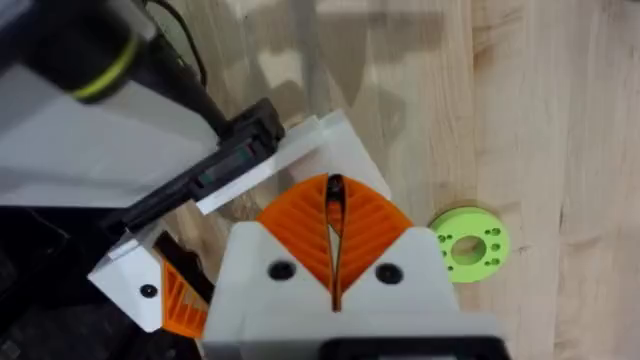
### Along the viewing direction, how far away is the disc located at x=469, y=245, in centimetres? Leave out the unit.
40

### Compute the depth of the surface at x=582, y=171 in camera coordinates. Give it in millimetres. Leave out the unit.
375

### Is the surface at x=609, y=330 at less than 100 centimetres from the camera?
Yes.

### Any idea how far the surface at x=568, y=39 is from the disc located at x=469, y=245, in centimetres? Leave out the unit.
22

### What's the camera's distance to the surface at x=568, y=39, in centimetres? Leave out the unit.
33

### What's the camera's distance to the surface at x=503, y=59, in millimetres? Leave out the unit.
334

